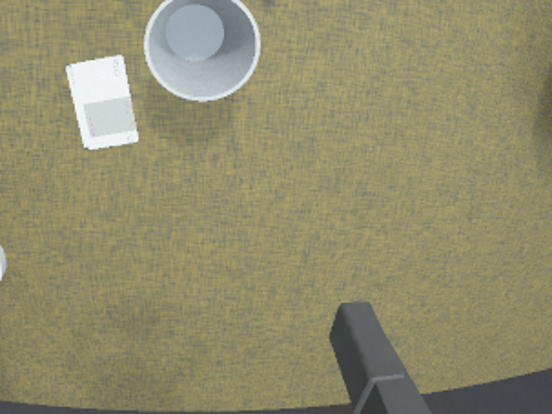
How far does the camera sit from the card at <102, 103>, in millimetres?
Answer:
392 mm
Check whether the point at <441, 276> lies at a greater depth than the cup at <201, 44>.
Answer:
yes
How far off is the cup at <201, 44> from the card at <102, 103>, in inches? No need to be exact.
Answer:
4 in
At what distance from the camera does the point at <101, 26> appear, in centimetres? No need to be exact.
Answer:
36 cm
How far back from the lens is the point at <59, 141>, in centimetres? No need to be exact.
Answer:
40 cm
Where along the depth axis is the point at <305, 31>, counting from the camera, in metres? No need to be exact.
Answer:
0.41 m
